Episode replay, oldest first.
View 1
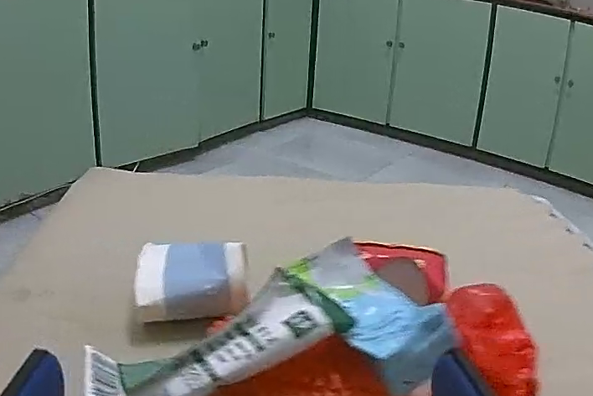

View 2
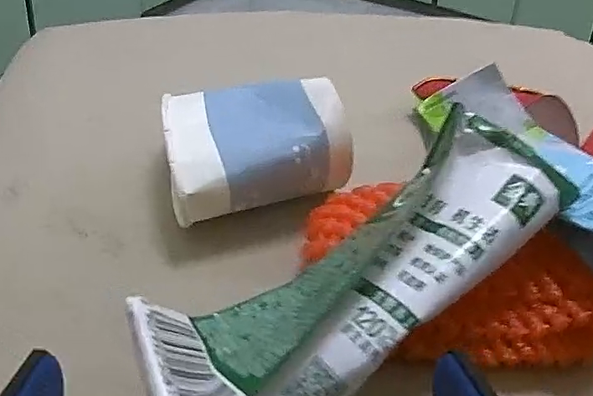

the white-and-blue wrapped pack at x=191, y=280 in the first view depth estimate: 33.2 cm
